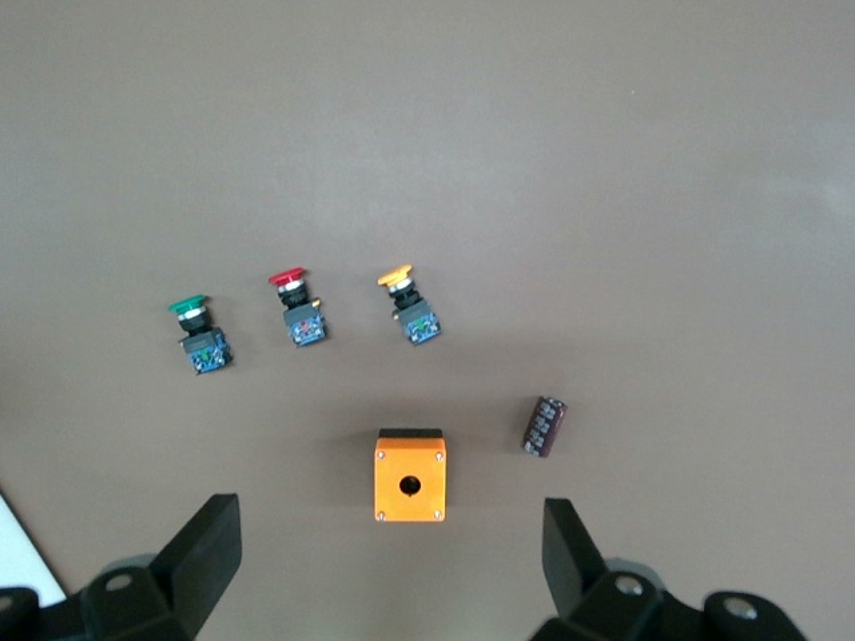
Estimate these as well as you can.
What advance is still needed to bring the fingertips level with the orange box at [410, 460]? Use a full sentence.
Answer: The forward distance from the fingertips along the gripper's axis to the orange box is 0.348 m.
